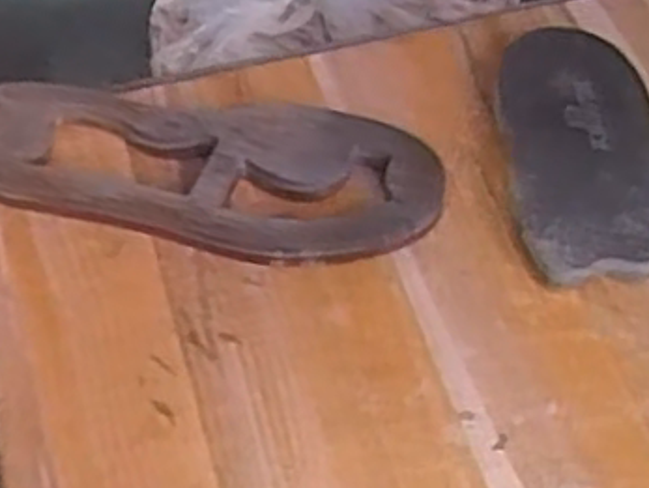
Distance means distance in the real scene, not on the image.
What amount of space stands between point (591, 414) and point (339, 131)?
8.78 inches

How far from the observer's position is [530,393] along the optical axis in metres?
0.579

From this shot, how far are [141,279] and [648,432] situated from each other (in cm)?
29.2

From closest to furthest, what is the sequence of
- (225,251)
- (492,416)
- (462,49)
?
(492,416) → (225,251) → (462,49)

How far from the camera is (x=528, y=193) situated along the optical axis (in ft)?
2.096

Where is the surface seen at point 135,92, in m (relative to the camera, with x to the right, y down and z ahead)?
(-0.118, -0.095, 0.700)

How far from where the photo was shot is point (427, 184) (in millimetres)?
645

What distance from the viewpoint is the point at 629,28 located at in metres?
0.726

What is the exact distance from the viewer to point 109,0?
1362 millimetres

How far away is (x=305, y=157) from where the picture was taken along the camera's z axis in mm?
652

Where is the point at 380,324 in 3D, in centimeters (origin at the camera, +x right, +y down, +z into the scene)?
(3.1, 4.4, 60.4)

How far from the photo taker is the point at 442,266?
632 mm

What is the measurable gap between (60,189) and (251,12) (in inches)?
22.24

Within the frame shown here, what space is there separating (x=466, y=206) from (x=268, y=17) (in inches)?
22.67

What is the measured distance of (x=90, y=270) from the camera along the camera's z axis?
634 mm

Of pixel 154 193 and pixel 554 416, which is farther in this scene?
pixel 154 193

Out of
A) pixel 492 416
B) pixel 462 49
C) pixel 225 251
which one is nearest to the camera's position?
pixel 492 416

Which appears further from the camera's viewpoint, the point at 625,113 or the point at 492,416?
the point at 625,113

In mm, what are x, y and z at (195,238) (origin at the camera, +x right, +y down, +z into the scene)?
(-73, -3, 633)

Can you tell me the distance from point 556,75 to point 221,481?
0.315 metres

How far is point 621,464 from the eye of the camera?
0.555 m

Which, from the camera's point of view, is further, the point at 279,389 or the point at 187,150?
the point at 187,150

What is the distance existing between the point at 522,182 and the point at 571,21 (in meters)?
0.133
